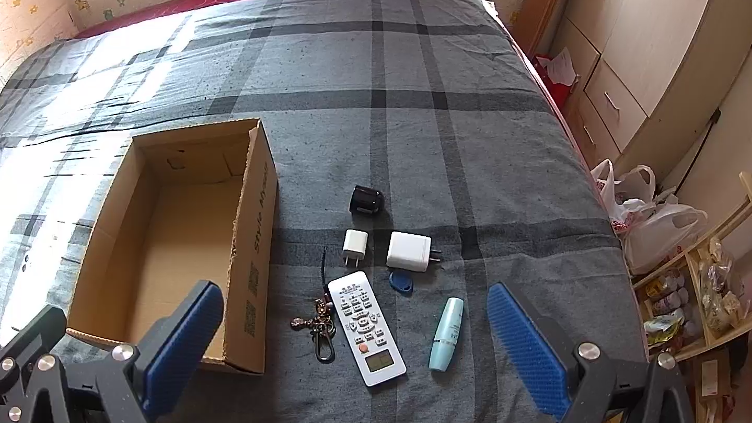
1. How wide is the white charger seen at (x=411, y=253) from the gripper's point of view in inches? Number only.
1.7
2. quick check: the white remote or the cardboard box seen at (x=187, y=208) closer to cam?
white remote
